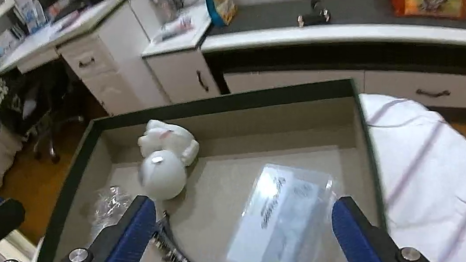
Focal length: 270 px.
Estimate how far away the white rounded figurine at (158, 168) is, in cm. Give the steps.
Real size ≈ 4.4 cm
Endpoints: (151, 153), (173, 197)
Size in the image = √((173 − 151)² + (197 − 153)²) = 49 px
Depth = focal length × real size / size in the image = 270 × 4.4 / 49 = 24.2 cm
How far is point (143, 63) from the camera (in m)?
1.176
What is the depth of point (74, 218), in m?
0.229
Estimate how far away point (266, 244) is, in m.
0.164
